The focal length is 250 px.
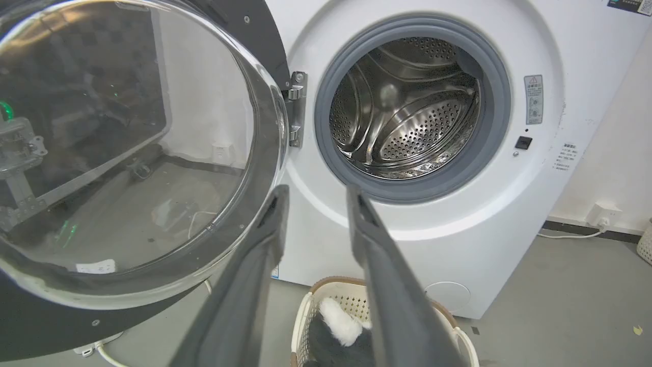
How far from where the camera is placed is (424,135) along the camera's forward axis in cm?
78.2

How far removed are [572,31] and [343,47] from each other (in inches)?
12.98

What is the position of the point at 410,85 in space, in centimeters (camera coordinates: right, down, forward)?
(26.2, -28.1, 74.6)

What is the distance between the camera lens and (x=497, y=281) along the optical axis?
21.28 inches

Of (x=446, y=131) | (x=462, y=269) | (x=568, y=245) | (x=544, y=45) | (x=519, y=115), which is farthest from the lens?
(x=568, y=245)

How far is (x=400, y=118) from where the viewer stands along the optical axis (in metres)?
0.794

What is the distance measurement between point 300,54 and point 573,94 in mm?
435

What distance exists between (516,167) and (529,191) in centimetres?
4.9

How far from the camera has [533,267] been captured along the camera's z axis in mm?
831

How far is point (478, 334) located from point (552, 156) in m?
0.475

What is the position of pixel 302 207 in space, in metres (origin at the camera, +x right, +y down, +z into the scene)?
(-0.047, 0.064, 0.536)

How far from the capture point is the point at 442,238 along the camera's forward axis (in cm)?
51.2

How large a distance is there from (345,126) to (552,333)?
818 millimetres

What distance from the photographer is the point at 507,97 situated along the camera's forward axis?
39.2 cm

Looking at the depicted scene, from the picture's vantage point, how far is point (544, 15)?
324 millimetres

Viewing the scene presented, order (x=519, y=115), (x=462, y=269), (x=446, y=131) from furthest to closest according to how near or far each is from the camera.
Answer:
(x=446, y=131) > (x=462, y=269) > (x=519, y=115)

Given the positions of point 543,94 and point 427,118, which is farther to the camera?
point 427,118

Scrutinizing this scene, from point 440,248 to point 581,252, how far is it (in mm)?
863

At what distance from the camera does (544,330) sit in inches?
24.57

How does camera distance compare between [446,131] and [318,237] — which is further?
[446,131]

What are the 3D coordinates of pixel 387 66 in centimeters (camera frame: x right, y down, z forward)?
(18.5, -32.9, 72.2)

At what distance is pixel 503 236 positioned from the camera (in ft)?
1.598

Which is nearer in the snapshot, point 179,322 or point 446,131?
point 179,322
